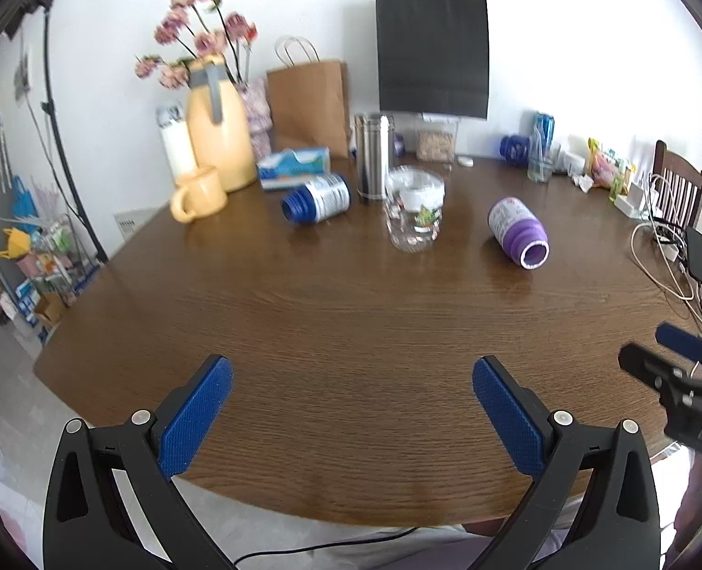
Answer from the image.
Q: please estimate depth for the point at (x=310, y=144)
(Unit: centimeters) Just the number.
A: 67.0
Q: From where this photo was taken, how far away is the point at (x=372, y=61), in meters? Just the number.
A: 0.555
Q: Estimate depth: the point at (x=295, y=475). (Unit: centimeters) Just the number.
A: 17.2
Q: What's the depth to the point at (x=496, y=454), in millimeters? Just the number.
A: 168
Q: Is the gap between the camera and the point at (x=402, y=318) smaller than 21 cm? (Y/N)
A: N.
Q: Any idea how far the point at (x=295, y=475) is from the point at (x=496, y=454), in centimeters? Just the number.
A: 15.1
